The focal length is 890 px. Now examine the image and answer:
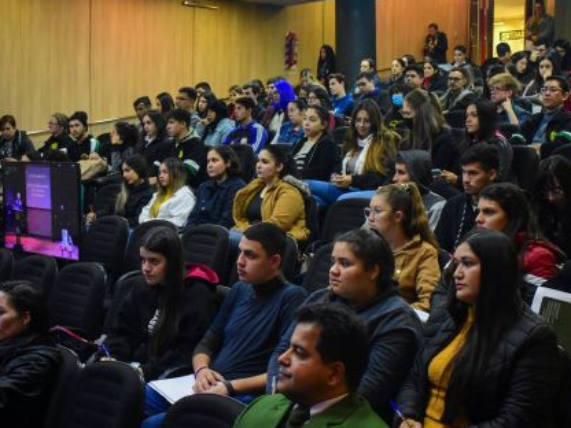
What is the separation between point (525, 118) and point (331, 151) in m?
2.00

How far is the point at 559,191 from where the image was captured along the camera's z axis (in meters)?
4.08

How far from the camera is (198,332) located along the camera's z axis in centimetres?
398

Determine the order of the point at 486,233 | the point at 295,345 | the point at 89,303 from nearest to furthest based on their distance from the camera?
the point at 295,345
the point at 486,233
the point at 89,303

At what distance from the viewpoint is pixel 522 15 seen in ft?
73.3

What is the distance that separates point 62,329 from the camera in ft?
14.6

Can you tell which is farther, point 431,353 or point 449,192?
point 449,192

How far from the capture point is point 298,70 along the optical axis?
17152 millimetres

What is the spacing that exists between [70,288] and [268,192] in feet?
4.68

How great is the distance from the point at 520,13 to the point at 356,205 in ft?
60.3

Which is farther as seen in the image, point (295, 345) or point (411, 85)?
point (411, 85)

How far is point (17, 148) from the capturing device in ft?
34.1

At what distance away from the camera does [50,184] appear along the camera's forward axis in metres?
5.78

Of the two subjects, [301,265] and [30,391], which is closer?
[30,391]

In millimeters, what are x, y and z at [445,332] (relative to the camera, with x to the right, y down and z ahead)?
(522, 388, 2892)

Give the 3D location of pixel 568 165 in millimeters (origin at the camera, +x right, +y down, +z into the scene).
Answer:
(1313, -226, 4103)

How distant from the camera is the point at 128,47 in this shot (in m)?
14.0

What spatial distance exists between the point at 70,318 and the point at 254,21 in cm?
1202

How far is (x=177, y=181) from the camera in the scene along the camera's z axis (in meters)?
6.59

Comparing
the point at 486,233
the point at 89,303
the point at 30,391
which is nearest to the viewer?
the point at 486,233

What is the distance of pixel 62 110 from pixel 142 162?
6.53 meters

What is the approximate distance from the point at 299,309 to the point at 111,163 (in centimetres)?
697

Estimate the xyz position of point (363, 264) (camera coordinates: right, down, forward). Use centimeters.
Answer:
(27, 17, 307)
